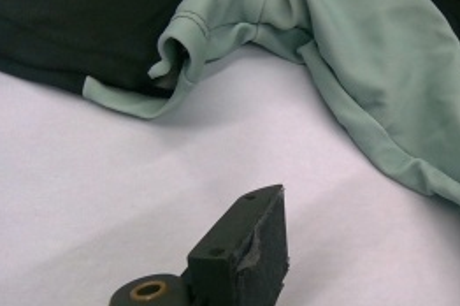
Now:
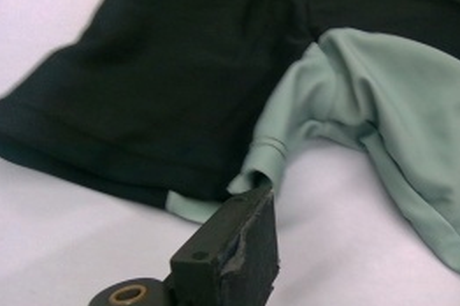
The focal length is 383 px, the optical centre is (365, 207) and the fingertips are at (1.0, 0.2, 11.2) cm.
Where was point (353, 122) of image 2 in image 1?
[286, 25]
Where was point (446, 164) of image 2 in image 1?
[380, 68]
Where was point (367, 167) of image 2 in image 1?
[302, 77]
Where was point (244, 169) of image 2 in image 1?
[162, 40]
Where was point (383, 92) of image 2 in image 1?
out of view
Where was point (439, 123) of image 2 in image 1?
[373, 28]
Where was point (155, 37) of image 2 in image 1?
out of view
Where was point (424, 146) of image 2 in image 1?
[356, 49]
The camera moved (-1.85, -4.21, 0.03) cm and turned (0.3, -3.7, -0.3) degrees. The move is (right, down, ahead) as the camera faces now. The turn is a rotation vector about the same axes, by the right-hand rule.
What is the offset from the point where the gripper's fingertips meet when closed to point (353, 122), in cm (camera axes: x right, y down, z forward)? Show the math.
In image 1: (286, 25)
Lens distortion: small
Corrected for the turn = (286, 25) rotated by (-0.3, 3.7, 0.3) degrees = (313, 29)
Parallax in y = 29 - 122 = -93 px
Pixels from centre = 29 - 207 = -178 px
Depth = (focal length × move down - pixels from centre × move ahead) / parallax = (383 × (-4.21) - (-178) × 0.03) / (-93) = (-1612.43 - (-5.34)) / (-93) = -1607.09 / (-93) = 17.3 cm
Right of the camera = (x - centre x) × depth / focal length = (353 - 365) × 17.3 / 383 = -0.5 cm
Down from the camera = (y - centre y) × depth / focal length = (122 - 207) × 17.3 / 383 = -3.8 cm
Offset = (right, down, depth) - fingertips = (-0.5, -3.8, 17.3) - (1.0, 0.2, 11.2) = (-1.5, -4.0, 6.1) cm
Would the fingertips close on that exact spot? no
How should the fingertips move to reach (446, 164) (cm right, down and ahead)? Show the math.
In image 1: (380, 68)
Lens distortion: small
Corrected for the turn = (380, 68) rotated by (-0.3, 3.7, 0.3) degrees = (406, 70)
Parallax in y = 70 - 164 = -94 px
Pixels from centre = 70 - 207 = -137 px
Depth = (focal length × move down - pixels from centre × move ahead) / parallax = (383 × (-4.21) - (-137) × 0.03) / (-94) = (-1612.43 - (-4.11)) / (-94) = -1608.32 / (-94) = 17.1 cm
Right of the camera = (x - centre x) × depth / focal length = (446 - 365) × 17.1 / 383 = 3.6 cm
Down from the camera = (y - centre y) × depth / focal length = (164 - 207) × 17.1 / 383 = -1.9 cm
Offset = (right, down, depth) - fingertips = (3.6, -1.9, 17.1) - (1.0, 0.2, 11.2) = (2.6, -2.1, 5.9) cm
Would the fingertips close on that exact spot? no
